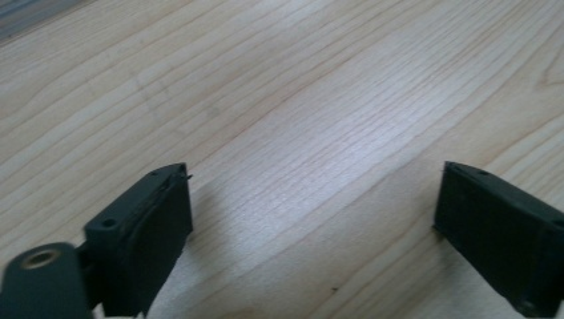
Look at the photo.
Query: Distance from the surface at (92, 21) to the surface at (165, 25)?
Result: Roughly 1.5 in
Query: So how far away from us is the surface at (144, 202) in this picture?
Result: Roughly 2.7 in
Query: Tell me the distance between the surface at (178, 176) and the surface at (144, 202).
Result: Roughly 0.6 in
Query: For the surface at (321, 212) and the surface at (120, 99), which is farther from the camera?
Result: The surface at (120, 99)
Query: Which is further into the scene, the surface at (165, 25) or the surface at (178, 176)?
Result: The surface at (165, 25)
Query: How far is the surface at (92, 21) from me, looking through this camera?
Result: Roughly 5.6 in
